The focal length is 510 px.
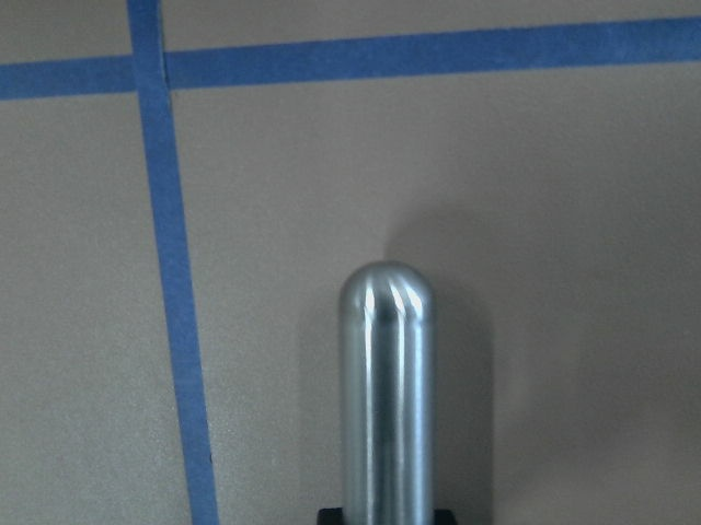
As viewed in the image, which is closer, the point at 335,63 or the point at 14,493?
the point at 335,63

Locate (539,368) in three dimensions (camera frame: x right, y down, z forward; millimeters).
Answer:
(53, 29, 143)

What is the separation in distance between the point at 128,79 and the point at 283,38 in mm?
46

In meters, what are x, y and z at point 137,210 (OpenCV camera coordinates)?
(-0.063, -0.016, 0.151)

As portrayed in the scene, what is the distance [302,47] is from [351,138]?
0.086 feet

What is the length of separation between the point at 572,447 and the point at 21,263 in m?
0.178

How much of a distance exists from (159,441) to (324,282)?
0.267 feet

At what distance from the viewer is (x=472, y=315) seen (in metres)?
0.143

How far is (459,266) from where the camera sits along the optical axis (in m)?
0.140

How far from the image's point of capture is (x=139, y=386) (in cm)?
16.6

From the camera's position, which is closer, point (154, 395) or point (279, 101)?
point (279, 101)

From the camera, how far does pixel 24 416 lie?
0.579 feet

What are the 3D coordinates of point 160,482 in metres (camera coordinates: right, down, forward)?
(-0.065, 0.075, 0.174)

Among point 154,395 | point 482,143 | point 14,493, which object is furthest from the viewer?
point 14,493

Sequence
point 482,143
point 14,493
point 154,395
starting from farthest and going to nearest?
point 14,493 → point 154,395 → point 482,143

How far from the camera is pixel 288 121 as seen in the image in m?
0.138

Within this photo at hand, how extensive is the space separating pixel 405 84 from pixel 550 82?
0.035 m

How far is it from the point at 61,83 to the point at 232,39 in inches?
2.09

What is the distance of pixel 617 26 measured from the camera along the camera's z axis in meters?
0.120

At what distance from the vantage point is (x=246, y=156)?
14.2cm

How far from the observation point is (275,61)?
0.441 ft

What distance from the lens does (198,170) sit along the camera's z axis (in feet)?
0.476
